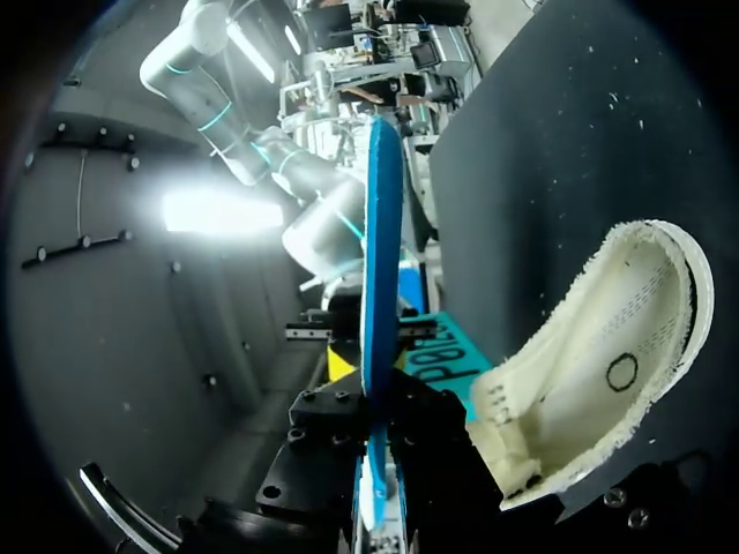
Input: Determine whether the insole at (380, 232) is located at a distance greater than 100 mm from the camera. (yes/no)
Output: no
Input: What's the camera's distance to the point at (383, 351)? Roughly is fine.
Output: about 82 mm
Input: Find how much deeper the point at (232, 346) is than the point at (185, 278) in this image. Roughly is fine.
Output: about 568 mm
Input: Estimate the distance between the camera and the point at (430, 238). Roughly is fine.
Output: about 1245 mm
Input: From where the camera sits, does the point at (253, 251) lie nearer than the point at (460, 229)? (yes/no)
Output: no
